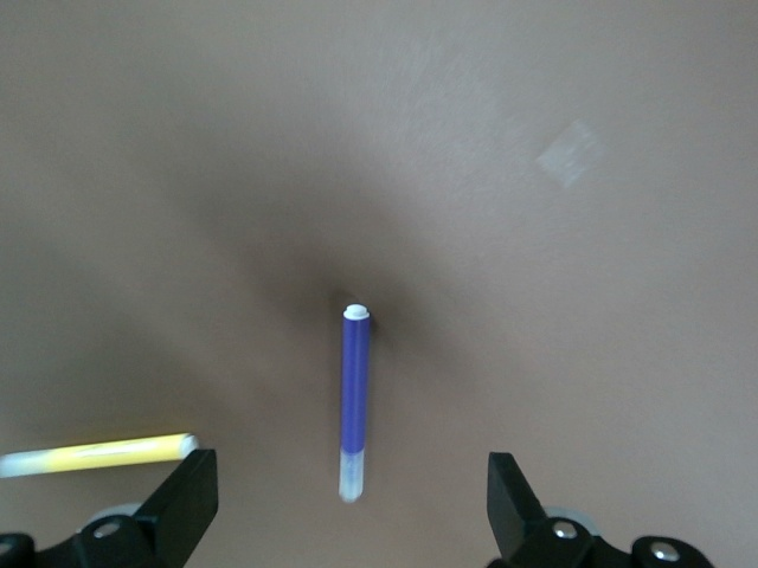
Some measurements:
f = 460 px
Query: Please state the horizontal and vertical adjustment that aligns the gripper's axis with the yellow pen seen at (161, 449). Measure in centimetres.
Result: 13.5 centimetres to the left and 5.5 centimetres down
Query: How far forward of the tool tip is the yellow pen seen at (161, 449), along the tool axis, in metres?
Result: 0.131 metres
